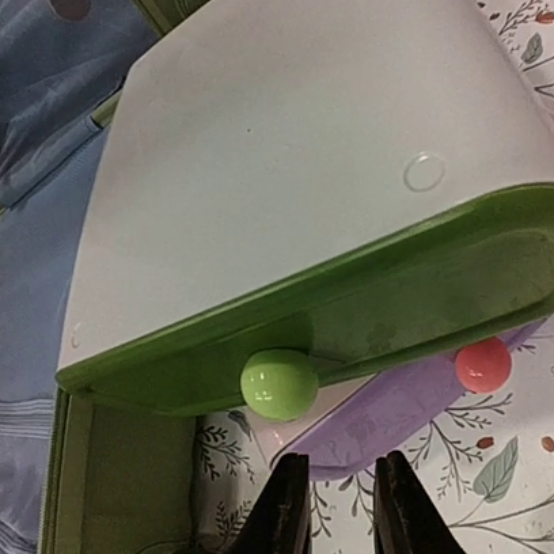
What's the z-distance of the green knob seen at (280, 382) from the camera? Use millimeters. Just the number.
128

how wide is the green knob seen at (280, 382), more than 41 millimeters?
No.

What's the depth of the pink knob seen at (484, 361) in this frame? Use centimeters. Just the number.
17.1

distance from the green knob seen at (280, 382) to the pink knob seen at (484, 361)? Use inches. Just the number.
3.4

